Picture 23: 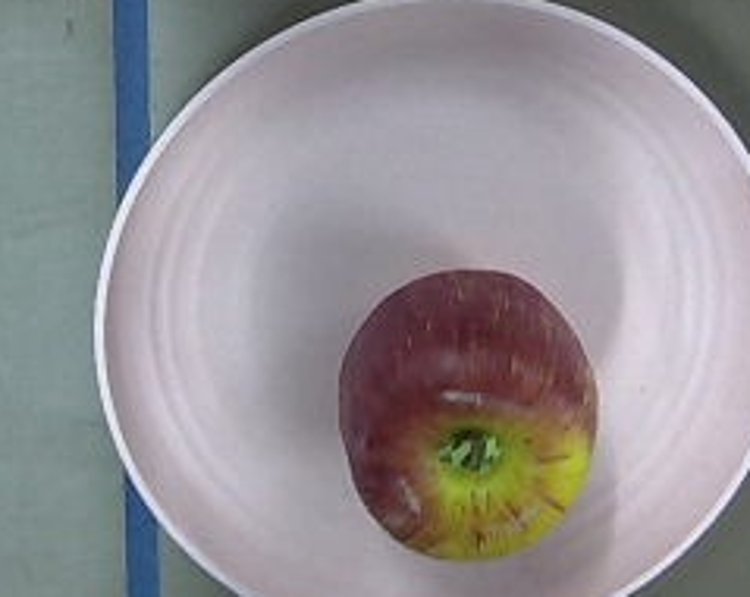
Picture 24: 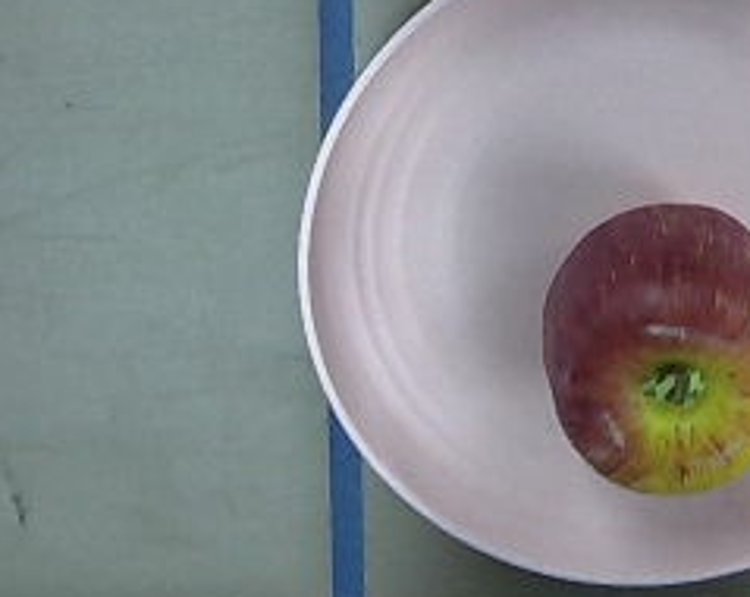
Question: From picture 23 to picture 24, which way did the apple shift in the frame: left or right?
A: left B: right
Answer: B

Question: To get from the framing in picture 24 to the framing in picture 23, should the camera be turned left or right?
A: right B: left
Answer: A

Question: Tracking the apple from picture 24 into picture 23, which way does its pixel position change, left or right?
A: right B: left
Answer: B

